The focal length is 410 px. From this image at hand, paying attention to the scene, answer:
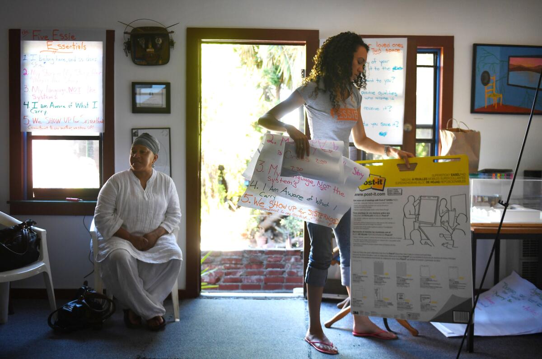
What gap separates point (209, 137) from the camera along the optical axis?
20.6 feet

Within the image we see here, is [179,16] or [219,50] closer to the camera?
[179,16]

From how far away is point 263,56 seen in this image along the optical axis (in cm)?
540

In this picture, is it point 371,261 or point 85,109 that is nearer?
point 371,261

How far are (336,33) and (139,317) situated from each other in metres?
2.49

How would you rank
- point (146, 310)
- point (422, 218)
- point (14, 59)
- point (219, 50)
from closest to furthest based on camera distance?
point (422, 218)
point (146, 310)
point (14, 59)
point (219, 50)

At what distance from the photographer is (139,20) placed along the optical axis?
3.16 m

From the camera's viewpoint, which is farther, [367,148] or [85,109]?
[85,109]

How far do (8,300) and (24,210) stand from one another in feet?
2.43

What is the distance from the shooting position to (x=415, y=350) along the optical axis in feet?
7.61

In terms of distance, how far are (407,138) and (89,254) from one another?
2.62 meters

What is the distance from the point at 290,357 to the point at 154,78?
2.22m

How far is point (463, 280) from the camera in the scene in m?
1.96

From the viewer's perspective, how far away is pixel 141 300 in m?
2.57

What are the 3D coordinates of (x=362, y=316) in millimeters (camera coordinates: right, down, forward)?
(557, 829, 2510)

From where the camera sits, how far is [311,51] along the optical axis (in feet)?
10.3

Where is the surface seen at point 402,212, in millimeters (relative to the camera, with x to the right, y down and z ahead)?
(653, 161, 2053)

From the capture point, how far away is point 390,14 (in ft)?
10.5

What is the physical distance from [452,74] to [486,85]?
0.92 feet

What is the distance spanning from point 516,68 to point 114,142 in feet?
10.4

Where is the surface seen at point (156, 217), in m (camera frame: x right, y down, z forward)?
(-0.78, 0.26, 2.80)

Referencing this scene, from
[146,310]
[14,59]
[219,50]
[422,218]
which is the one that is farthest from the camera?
[219,50]

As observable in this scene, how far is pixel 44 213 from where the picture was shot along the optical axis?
127 inches
